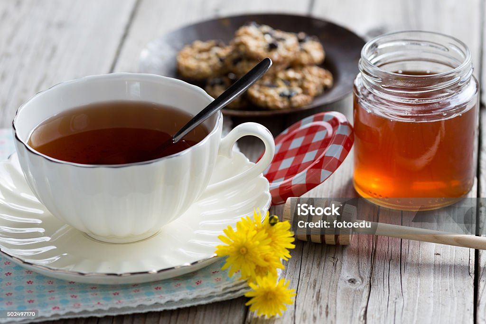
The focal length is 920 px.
The white teacup at (127, 184) from the cookie at (290, 87), distance? (Unit: metres)
Answer:
0.211 metres
Please identify which of the red checkered lid at (308, 154) and the white teacup at (127, 184) is nearest the camera.
Answer:
the white teacup
Guess how far the cookie at (290, 87) is from the lens. (Unit: metres)
Answer:
0.593 metres
Report the depth value at the spot at pixel (281, 67). (Unit: metres)
Answer:
0.613 metres
What's the distance from my viewpoint to the glass honey jar at (414, 120)? (Unit: metres)
Answer:
0.468 metres
Depth of the brown plate at (226, 29) from the viewer? (Unit: metres)
Answer:
0.674 metres
How far does the brown plate at (226, 29) sit from the glass honey jar at (414, 120)? (Unit: metres)
Answer:
0.241 metres
